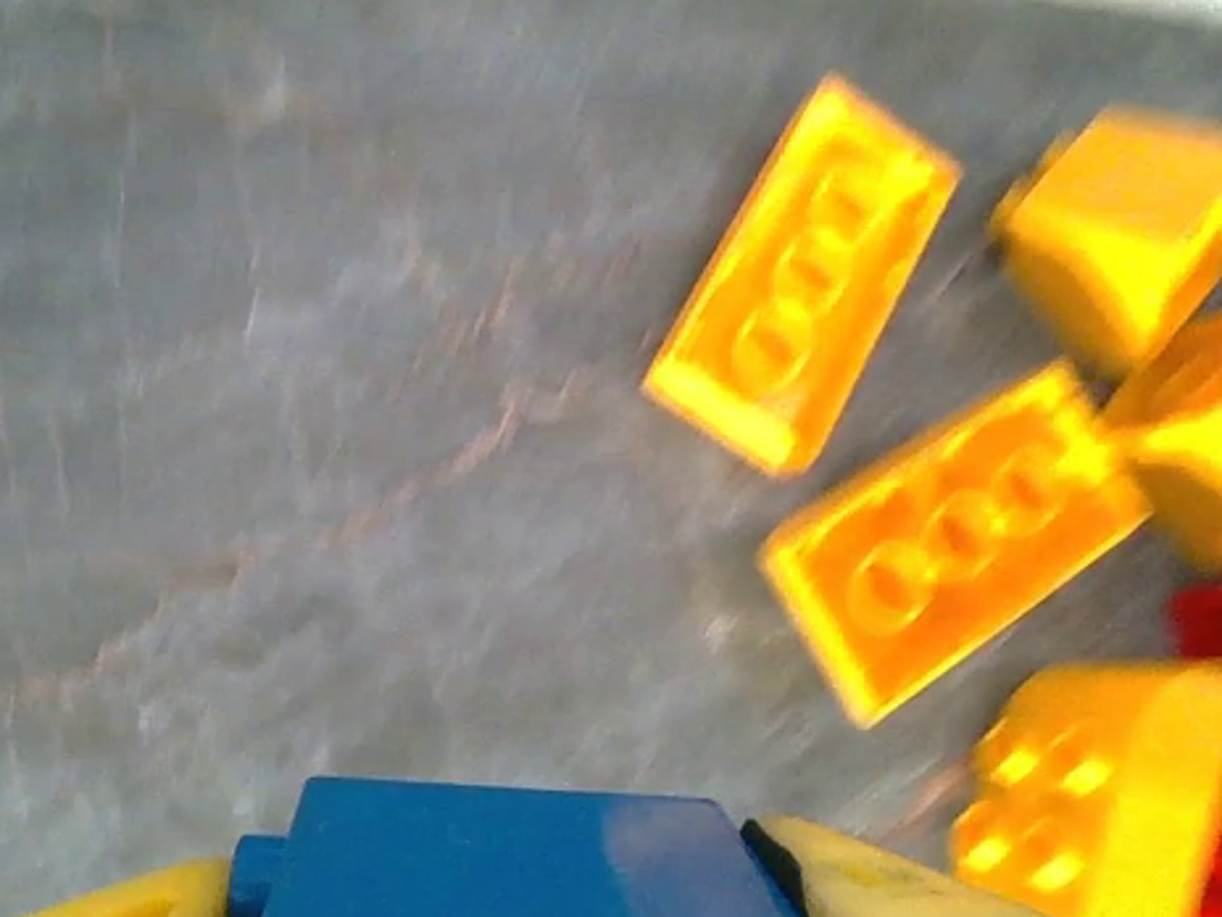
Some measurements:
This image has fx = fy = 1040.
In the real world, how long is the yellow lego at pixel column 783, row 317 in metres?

0.07

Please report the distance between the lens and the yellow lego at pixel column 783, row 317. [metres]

0.18

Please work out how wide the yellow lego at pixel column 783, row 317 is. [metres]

0.03

